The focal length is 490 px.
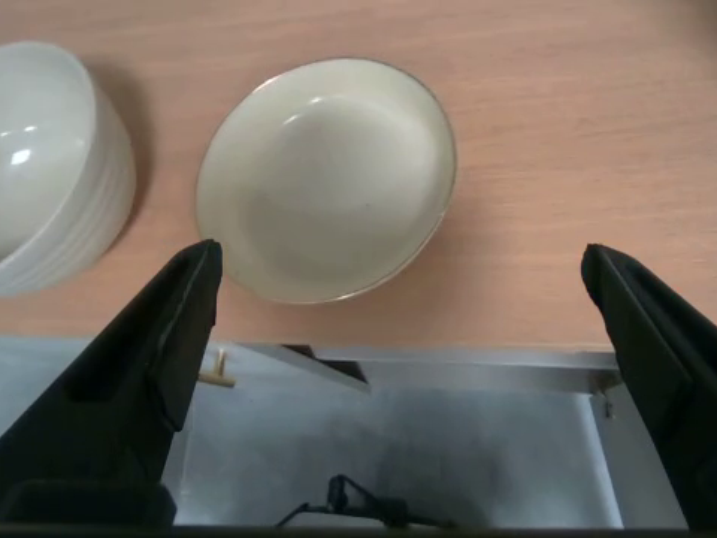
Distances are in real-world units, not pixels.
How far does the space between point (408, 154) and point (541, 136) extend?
7.7 cm

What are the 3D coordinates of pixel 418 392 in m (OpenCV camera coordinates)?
(0.125, 0.249, 0.985)

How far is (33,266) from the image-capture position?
26.4 cm

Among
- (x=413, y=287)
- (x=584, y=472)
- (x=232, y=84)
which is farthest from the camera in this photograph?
(x=584, y=472)

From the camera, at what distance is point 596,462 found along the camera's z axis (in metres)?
0.863

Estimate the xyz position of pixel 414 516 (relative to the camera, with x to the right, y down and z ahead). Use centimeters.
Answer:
(10.8, 46.6, 91.9)

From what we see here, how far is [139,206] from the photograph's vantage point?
337mm

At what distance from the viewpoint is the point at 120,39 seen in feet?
1.388

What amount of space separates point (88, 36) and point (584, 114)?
16.47 inches

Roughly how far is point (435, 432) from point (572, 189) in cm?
78.6

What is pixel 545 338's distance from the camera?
23.3 cm

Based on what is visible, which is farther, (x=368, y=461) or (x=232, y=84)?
(x=368, y=461)

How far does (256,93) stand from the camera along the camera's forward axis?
12.85 inches

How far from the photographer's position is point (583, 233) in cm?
24.9

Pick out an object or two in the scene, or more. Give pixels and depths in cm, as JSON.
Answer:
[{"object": "bowl", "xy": [5, 157], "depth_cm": 34.3}, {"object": "dish", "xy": [327, 177], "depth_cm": 30.5}]

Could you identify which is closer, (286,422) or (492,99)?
(492,99)

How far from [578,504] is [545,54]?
0.827 m

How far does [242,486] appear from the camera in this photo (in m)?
1.033
